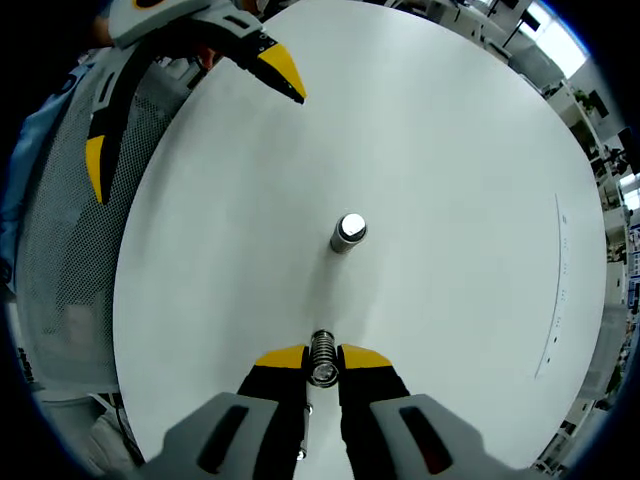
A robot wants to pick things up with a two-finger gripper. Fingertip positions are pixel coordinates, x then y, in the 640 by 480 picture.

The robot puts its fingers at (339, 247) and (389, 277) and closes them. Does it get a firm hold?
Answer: No

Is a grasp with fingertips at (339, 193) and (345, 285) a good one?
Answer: Yes

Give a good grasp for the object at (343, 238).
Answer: [[320, 220], [370, 255]]

